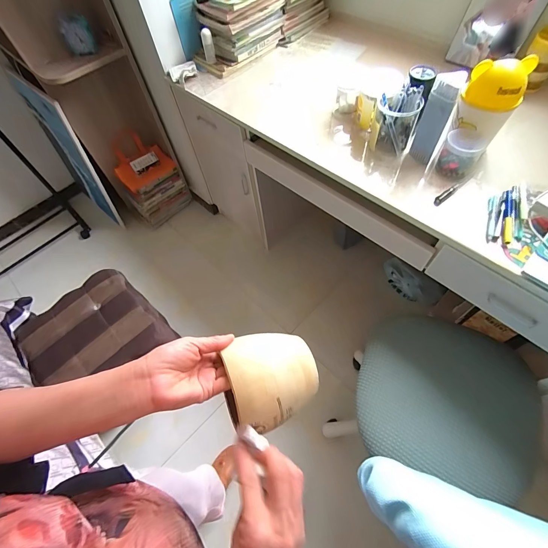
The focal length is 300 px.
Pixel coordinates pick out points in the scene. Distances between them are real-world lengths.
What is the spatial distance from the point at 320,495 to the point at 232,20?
5.731 feet

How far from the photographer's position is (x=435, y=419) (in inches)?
28.35

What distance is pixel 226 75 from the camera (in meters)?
1.076

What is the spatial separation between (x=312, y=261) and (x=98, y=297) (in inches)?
39.23

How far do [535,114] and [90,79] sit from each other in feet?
5.077

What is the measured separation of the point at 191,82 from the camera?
107.4 centimetres

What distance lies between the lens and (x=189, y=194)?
166.5 cm

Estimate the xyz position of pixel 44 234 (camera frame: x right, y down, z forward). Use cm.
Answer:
(-128.7, -22.0, 167.0)

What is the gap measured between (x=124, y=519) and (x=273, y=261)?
1.375 meters

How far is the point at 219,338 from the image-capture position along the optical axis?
355 mm

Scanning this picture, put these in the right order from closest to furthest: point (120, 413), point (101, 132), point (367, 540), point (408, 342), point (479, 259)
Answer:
point (120, 413) → point (479, 259) → point (408, 342) → point (367, 540) → point (101, 132)

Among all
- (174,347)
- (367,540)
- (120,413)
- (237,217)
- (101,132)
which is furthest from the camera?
(237,217)

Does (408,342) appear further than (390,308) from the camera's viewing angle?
No

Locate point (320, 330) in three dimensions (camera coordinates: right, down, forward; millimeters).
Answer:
(238, 288, 1530)

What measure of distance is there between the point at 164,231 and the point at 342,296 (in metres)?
1.044

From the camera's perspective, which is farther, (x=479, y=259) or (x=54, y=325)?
(x=54, y=325)

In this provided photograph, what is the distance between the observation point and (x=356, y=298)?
58.64 inches

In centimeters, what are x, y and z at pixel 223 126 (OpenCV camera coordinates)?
(-17.6, -51.3, 103.7)

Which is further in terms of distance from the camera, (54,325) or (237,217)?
(237,217)

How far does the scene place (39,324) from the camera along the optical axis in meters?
1.039

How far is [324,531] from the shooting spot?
1.091 m

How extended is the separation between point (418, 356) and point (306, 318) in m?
0.789

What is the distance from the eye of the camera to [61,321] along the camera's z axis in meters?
1.052
